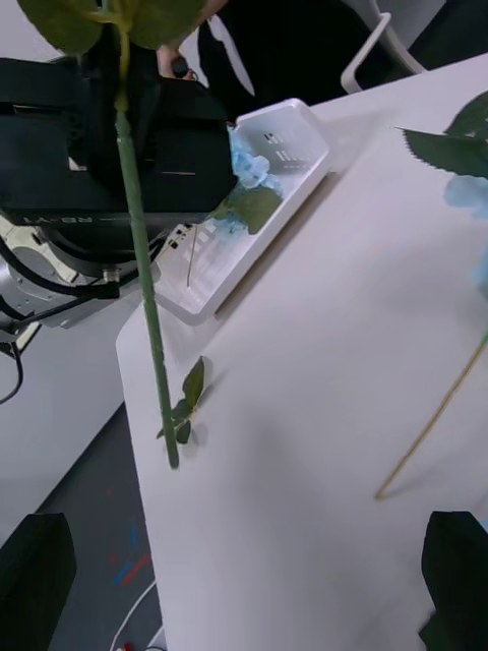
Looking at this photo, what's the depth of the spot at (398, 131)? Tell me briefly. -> Looks like 55.7cm.
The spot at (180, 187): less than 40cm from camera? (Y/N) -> Y
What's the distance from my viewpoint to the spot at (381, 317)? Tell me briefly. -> About 38.7cm.
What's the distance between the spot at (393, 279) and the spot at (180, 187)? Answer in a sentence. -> It's about 28.4cm.
